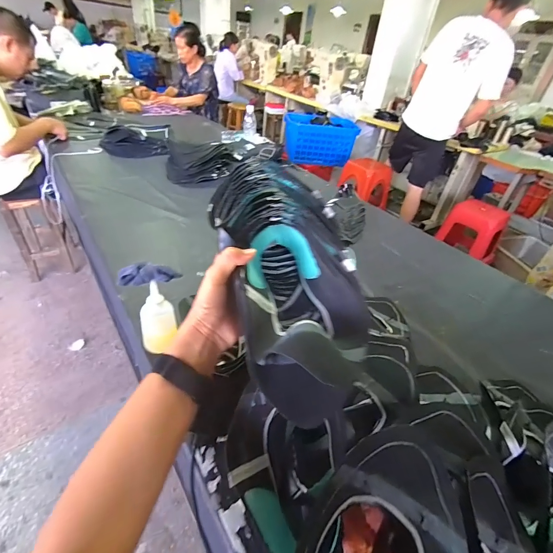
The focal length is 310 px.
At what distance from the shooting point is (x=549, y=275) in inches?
66.50

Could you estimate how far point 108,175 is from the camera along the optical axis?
4.142 feet

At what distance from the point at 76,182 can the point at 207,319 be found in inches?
44.22

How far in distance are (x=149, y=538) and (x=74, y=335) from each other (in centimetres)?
91.7

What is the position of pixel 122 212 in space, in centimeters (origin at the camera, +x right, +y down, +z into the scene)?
(-52.0, -21.7, 104.1)

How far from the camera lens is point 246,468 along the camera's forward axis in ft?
1.276

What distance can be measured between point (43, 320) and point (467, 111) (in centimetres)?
254.9

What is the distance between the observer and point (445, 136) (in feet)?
6.420

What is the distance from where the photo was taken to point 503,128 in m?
2.155

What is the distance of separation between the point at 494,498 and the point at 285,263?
0.384m

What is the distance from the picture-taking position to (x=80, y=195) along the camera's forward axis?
1.083 m

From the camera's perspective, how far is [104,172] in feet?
4.174

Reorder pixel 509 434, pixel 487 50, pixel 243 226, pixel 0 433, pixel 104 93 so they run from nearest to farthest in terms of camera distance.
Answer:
pixel 243 226
pixel 509 434
pixel 0 433
pixel 487 50
pixel 104 93

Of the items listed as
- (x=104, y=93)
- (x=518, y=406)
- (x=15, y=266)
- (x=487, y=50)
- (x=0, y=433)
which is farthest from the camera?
(x=104, y=93)

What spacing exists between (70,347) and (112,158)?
86.9 cm

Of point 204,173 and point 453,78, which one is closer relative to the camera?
point 204,173

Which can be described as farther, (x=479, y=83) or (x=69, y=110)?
(x=69, y=110)

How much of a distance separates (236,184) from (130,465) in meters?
0.361

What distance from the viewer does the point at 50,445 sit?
1.062m

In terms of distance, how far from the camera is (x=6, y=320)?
1438mm

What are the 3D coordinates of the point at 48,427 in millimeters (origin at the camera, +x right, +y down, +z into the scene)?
(-810, 538, 1095)

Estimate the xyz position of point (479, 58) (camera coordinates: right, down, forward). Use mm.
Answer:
(1060, -1133, 1603)

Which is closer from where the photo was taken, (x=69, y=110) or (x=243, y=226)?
(x=243, y=226)
